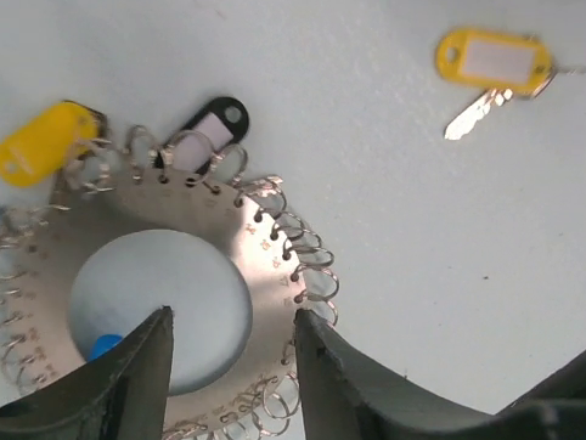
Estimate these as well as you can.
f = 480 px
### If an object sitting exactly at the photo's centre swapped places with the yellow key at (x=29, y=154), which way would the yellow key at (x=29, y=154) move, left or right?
right

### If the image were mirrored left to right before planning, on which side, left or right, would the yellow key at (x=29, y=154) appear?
right

